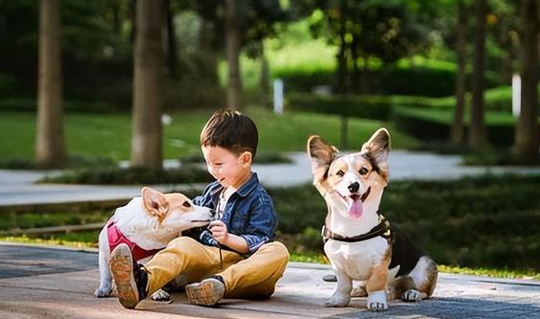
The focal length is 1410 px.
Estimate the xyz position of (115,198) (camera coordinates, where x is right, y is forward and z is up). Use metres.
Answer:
(-2.06, 18.65, -0.52)

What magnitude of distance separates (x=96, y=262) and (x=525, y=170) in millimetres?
18611

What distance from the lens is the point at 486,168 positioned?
28.6 meters

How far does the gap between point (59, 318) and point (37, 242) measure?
5489mm

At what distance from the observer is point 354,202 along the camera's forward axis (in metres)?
8.19

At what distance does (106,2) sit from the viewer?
50287mm

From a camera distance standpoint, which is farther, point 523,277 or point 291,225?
point 291,225

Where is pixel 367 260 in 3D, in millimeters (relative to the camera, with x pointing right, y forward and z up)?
(573, 8265, -590)

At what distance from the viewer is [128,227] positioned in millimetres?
8600

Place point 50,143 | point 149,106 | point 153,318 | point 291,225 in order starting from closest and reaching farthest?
1. point 153,318
2. point 291,225
3. point 149,106
4. point 50,143

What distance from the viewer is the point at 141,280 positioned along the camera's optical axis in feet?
26.7

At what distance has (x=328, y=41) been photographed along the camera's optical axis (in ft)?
154

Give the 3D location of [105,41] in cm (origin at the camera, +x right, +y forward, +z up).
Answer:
(-496, 4241, 355)

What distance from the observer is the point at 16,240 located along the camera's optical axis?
13496 millimetres

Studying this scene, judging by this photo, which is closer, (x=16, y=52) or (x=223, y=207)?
(x=223, y=207)

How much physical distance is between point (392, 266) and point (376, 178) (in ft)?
1.98

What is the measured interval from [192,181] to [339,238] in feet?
43.5

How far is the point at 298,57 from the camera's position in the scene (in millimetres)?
63292

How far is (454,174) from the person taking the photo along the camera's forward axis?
86.4 feet

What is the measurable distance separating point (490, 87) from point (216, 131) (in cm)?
5516

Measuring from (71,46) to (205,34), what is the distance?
13635 millimetres

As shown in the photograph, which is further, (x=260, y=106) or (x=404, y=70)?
(x=404, y=70)

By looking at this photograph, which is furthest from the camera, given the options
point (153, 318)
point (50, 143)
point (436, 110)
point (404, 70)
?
point (404, 70)
